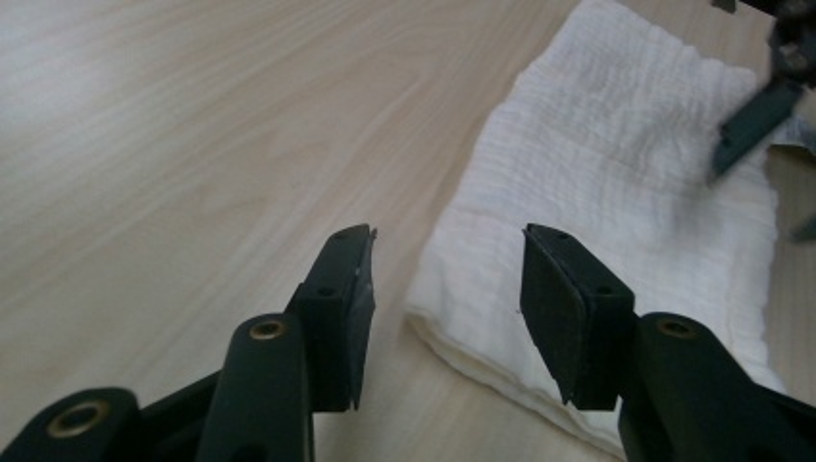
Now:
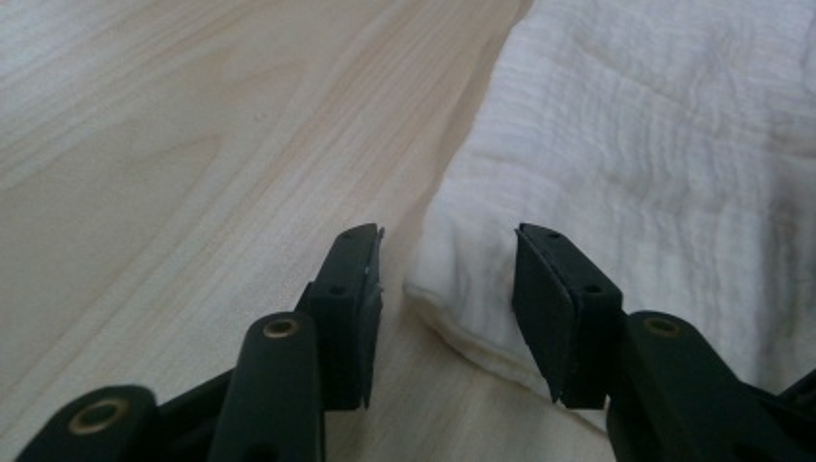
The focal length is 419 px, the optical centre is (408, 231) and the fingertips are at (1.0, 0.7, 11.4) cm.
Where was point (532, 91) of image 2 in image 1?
[504, 160]
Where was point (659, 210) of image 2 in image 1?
[608, 252]
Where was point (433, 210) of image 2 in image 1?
[426, 252]
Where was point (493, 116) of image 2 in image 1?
[473, 180]
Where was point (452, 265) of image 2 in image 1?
[440, 288]
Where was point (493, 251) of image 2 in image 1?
[473, 280]
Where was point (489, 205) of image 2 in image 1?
[469, 246]
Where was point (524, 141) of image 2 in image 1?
[496, 199]
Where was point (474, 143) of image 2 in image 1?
[458, 200]
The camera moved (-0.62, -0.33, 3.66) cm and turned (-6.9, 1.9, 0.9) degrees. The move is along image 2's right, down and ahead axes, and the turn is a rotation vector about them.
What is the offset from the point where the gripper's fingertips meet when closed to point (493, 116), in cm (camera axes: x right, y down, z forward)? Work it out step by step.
In image 1: (473, 180)
Lens distortion: small
Without the rotation = (473, 180) rotated by (6.9, -1.9, -0.9) degrees = (459, 127)
Shift in x = 459 - 493 = -34 px
Pixels from centre = 459 - 408 = 51 px
Depth = (focal length * move right - pixels from centre * move ahead) / shift = (419 * (-0.62) - 51 * 3.66) / (-34) = (-259.78 - 186.66) / (-34) = -446.44 / (-34) = 13.1 cm
Right of the camera = (x - centre x) * depth / focal length = (493 - 408) * 13.1 / 419 = 2.7 cm
Down from the camera = (y - centre y) * depth / focal length = (116 - 231) * 13.1 / 419 = -3.6 cm
Offset = (right, down, depth) - fingertips = (2.7, -3.6, 13.1) - (1.0, 0.7, 11.4) = (1.7, -4.3, 1.7) cm
Between the fingers? no
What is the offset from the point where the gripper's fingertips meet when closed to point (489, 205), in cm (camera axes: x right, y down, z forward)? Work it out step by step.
In image 1: (469, 246)
Lens distortion: small
Without the rotation = (469, 246) rotated by (6.9, -1.9, -0.9) degrees = (455, 195)
Shift in x = 455 - 489 = -34 px
Pixels from centre = 455 - 408 = 47 px
Depth = (focal length * move right - pixels from centre * move ahead) / shift = (419 * (-0.62) - 47 * 3.66) / (-34) = (-259.78 - 172.02) / (-34) = -431.8 / (-34) = 12.7 cm
Right of the camera = (x - centre x) * depth / focal length = (489 - 408) * 12.7 / 419 = 2.5 cm
Down from the camera = (y - centre y) * depth / focal length = (205 - 231) * 12.7 / 419 = -0.8 cm
Offset = (right, down, depth) - fingertips = (2.5, -0.8, 12.7) - (1.0, 0.7, 11.4) = (1.5, -1.5, 1.3) cm
Between the fingers? no
